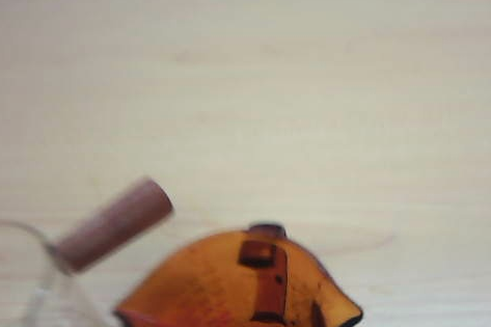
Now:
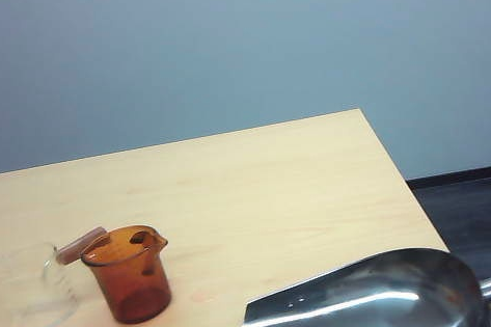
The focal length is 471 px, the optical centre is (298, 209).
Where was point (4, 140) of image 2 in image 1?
out of view
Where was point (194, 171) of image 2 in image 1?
[291, 30]
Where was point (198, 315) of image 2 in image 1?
out of view
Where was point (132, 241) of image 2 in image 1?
[243, 264]
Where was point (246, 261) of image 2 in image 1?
[475, 300]
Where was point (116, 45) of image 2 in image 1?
out of view
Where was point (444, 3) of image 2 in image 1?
out of view
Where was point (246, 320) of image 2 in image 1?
out of view
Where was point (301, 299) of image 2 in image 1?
out of view
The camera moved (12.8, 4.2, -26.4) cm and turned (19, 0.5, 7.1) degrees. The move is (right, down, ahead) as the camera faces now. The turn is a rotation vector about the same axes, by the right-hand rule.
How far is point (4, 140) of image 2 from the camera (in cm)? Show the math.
Match in image 1: out of view, so can't triangulate
Depth: about 177.5 cm
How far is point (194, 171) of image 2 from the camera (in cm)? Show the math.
Match in image 1: (291, 30)
Lens distortion: small
With the camera's turn undone = (291, 30) rotated by (-19, -0.5, -7.1) degrees = (276, 196)
Disparity in x = 276 - 194 = 82 px
Pixels from centre = 276 - 298 = -22 px
Depth = (focal length * move right - pixels from centre * move ahead) / disparity = (471 * 12.8 - (-22) * (-26.4)) / 82 = (6028.8 - 580.8) / 82 = 5448 / 82 = 66.4 cm
